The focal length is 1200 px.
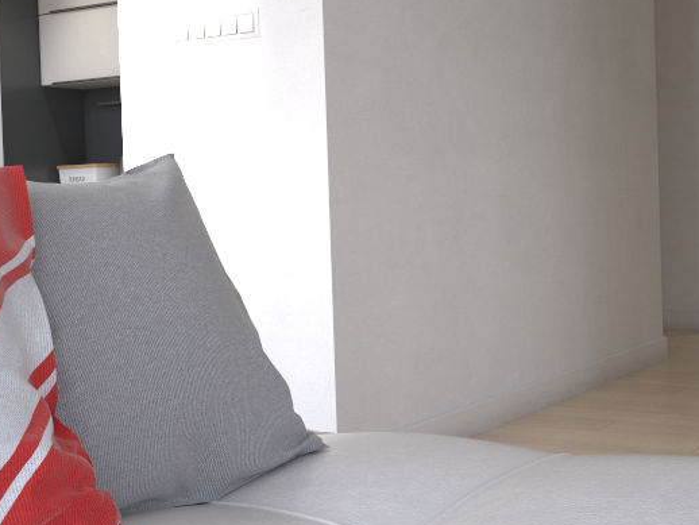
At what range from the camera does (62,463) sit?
113 centimetres

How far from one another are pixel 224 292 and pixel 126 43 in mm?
2220

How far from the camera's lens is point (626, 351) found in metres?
4.94

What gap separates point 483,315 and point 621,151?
137cm

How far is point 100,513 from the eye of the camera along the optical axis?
1160mm

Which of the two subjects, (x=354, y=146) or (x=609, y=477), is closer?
(x=609, y=477)

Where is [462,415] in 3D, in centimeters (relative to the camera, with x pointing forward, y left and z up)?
(378, -36, -48)

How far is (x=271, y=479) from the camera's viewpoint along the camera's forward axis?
5.01 feet

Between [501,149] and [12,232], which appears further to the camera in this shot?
[501,149]

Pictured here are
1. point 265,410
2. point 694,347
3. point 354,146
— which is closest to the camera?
point 265,410

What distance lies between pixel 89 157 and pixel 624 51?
3.44m

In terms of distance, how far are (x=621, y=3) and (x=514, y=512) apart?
3.96 m

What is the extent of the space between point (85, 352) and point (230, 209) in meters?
2.08

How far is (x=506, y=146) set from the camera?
407 cm

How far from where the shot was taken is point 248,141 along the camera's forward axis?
11.0ft

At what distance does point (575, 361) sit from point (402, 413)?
1.25m

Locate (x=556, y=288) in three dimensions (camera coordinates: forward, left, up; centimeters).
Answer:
(440, -77, -9)

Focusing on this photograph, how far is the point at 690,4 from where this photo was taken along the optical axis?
6210mm

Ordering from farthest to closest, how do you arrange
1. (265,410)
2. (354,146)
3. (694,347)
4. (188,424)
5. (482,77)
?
(694,347) → (482,77) → (354,146) → (265,410) → (188,424)

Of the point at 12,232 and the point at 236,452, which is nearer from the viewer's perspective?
the point at 12,232

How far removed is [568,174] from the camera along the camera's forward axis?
4.49 meters

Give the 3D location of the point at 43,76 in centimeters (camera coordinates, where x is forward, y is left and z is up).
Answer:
(681, 172, 105)

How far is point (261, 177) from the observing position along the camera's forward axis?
10.9 feet
